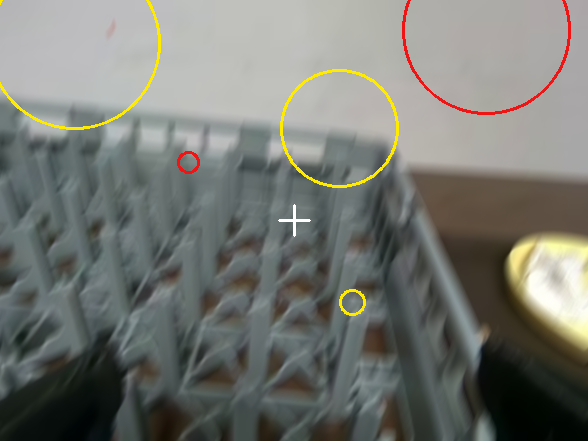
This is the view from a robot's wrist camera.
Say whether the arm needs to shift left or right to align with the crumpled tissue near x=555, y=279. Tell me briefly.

Easy: right.

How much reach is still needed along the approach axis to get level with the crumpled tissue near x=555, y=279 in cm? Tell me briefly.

Estimated 23.6 centimeters.

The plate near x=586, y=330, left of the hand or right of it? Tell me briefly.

Confirmed: right.

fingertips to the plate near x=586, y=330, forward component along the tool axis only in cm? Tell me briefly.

19.8 centimeters in the pointing direction.

